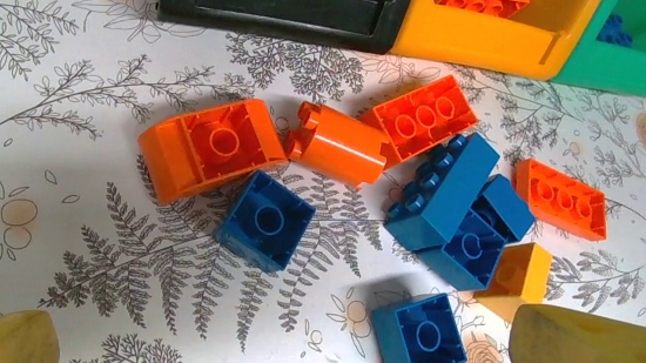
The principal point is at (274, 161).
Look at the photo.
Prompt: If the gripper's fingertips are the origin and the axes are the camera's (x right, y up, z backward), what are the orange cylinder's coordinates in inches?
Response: (1.1, 1.7, -4.6)

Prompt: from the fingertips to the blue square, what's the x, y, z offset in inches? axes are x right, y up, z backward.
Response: (-0.2, 0.4, -4.1)

